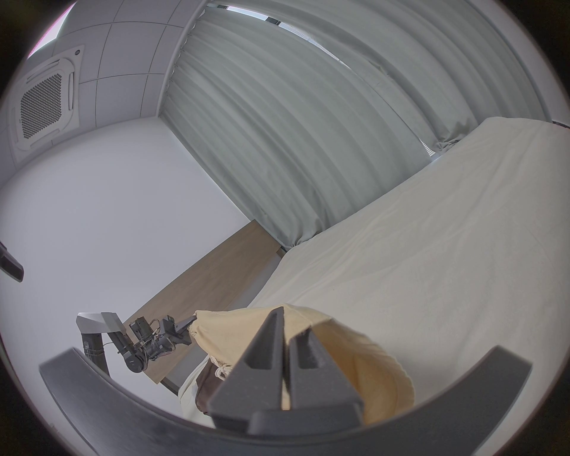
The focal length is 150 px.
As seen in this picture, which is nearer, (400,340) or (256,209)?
(400,340)

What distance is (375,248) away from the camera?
21.22 inches

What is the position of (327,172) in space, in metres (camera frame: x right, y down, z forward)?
(0.309, -0.396, 1.041)

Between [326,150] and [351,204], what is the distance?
43.0 cm

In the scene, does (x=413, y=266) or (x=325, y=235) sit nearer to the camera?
(x=413, y=266)

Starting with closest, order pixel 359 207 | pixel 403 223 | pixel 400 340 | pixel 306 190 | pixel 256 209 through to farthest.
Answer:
pixel 400 340, pixel 403 223, pixel 359 207, pixel 306 190, pixel 256 209

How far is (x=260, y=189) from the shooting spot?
4.522 ft

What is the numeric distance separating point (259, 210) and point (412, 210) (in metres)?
1.26

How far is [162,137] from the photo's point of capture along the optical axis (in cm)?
140.1

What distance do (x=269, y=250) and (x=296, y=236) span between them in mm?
290

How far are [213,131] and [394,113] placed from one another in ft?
4.90

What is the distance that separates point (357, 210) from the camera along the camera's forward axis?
1078 mm

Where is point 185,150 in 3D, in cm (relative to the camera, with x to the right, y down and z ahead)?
(-117.4, -92.5, 151.9)

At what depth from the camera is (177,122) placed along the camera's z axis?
53.68 inches

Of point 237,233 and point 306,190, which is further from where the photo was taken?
point 237,233

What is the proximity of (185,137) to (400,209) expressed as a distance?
6.815ft

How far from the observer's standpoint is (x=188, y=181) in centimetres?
137.5

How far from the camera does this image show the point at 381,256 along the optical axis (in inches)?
18.57

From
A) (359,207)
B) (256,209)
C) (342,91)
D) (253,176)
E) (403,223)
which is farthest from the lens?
(256,209)

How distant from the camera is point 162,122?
4.831ft

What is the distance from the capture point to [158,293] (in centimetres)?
76.7

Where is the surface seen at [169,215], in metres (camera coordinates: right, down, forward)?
(-0.976, -0.111, 1.122)

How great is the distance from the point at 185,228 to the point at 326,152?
1247mm
